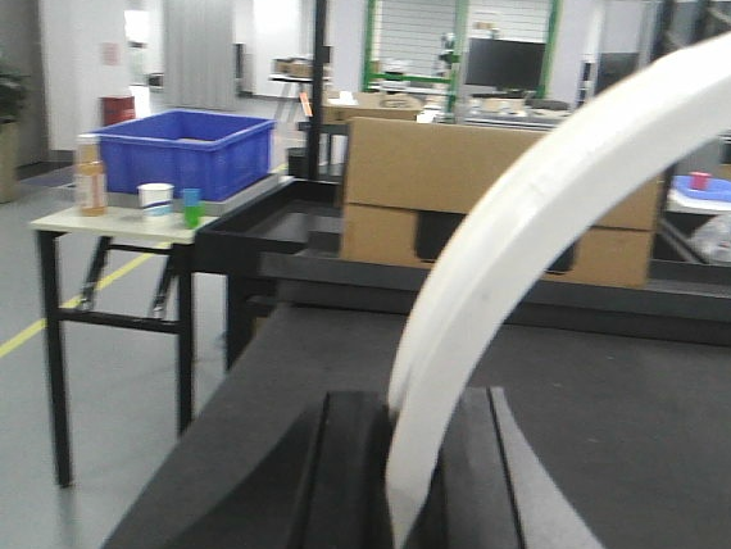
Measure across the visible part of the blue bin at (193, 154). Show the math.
Physical size ≈ 47.2 cm
Edge pixels: (99, 146), (270, 162)
Size in the image = √((270 − 99)² + (162 − 146)²) = 172 px
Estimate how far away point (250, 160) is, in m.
1.724
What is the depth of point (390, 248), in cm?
97.3
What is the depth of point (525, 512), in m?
0.077
